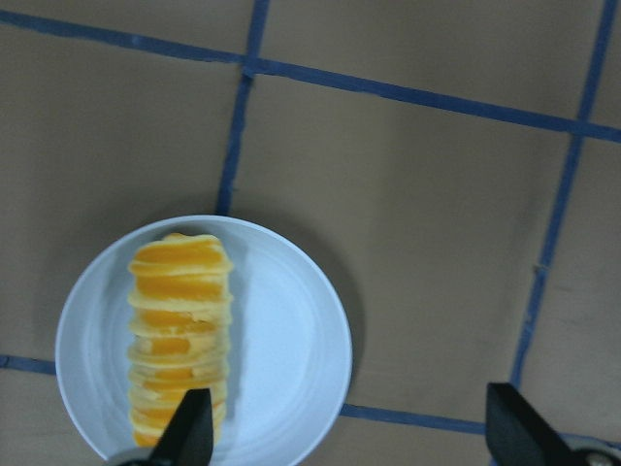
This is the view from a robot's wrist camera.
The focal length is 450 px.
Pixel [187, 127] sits 31 centimeters from the camera.
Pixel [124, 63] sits 31 centimeters from the camera.
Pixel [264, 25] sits 31 centimeters from the camera.
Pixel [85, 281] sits 30 centimeters from the camera.
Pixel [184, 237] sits 29 centimeters from the camera.
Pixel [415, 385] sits 34 centimeters from the camera.
